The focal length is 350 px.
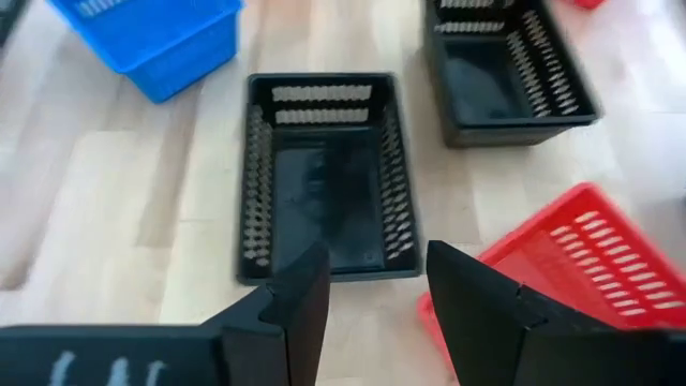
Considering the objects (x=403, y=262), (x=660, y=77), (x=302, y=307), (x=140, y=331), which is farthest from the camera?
(x=660, y=77)

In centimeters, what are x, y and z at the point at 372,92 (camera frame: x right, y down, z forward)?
(2.1, -8.0, 27.0)

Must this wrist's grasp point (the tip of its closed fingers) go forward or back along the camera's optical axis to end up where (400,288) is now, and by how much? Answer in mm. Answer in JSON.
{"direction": "forward", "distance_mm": 139}

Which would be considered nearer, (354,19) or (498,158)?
(498,158)

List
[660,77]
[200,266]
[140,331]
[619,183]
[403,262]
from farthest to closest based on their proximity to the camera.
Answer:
[660,77] → [619,183] → [200,266] → [403,262] → [140,331]

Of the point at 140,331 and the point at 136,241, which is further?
the point at 136,241

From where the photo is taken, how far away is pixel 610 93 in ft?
1.107

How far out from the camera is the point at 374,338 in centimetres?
23.4

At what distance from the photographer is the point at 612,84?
34.3 centimetres

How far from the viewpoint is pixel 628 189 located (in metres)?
0.294

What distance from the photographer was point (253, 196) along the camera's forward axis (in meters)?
0.234

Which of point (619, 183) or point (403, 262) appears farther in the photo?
point (619, 183)

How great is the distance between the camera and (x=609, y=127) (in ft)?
1.052

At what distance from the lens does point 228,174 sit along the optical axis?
27.7 cm

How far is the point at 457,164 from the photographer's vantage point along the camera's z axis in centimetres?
29.4

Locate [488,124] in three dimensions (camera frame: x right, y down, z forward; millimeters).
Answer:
(103, -51, 250)

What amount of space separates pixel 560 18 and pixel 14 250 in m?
0.540

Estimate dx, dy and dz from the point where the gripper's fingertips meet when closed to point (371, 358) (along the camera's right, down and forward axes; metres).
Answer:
(0.007, 0.089, 0.119)

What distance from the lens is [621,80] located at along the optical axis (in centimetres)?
34.5

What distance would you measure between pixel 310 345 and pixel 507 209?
0.248 metres

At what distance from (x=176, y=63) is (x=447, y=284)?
0.275 metres

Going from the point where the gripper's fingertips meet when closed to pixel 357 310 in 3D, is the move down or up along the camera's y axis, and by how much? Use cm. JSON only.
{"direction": "down", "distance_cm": 6.1}

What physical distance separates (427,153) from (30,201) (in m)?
0.311

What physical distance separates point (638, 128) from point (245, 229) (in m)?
0.362

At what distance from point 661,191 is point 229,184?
1.189ft

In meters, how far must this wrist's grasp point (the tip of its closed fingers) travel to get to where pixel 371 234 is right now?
0.154

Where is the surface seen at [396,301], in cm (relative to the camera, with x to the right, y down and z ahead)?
(3.6, 7.5, 24.5)
